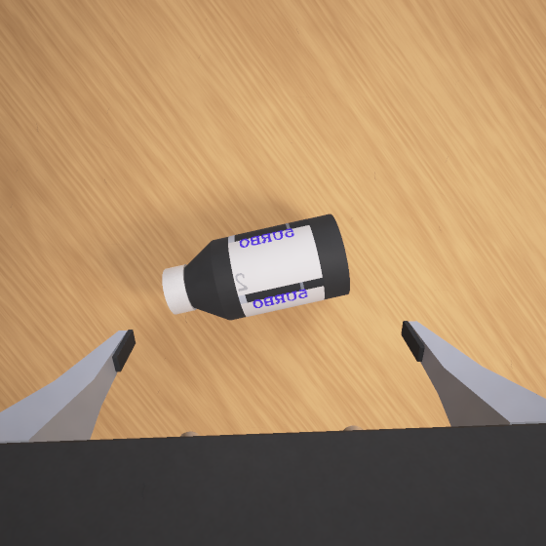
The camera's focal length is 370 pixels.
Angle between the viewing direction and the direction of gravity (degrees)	4
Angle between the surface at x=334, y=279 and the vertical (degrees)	61
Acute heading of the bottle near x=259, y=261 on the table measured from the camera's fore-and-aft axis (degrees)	75
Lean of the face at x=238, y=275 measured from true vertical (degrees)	85
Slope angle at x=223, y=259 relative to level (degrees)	29
